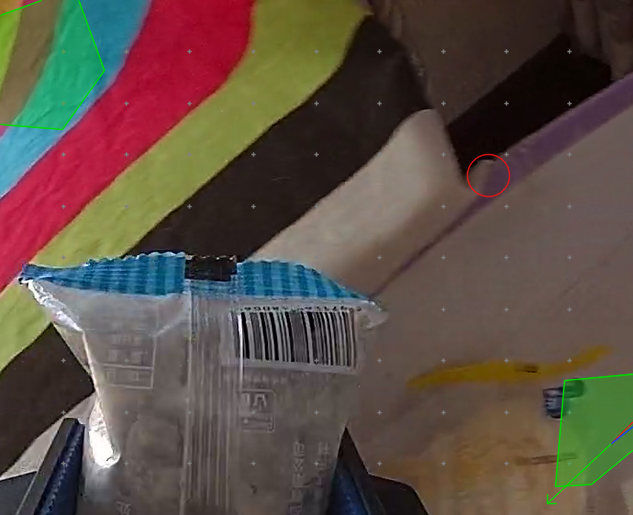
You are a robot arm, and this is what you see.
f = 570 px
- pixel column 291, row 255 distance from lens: 18 cm
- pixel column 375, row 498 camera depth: 9 cm
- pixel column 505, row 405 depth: 23 cm
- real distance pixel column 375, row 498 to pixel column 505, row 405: 16 cm
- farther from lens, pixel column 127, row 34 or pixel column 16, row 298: Pixel column 127, row 34
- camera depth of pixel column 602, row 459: 22 cm
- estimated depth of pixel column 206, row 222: 20 cm
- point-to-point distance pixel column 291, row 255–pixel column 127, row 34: 17 cm
